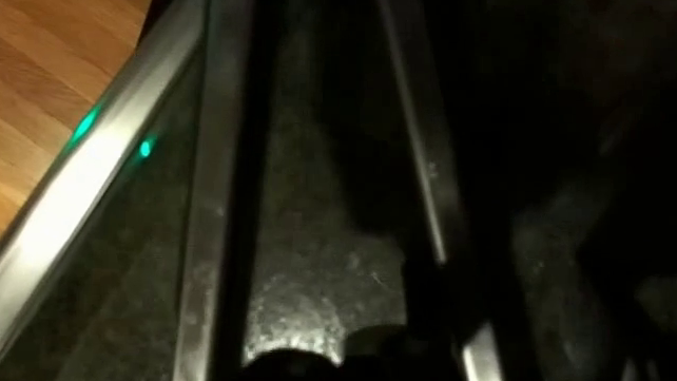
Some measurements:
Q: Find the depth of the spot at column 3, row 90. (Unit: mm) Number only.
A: 1179
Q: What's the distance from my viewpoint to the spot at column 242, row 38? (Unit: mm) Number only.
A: 163
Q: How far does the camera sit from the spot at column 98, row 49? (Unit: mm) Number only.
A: 1145
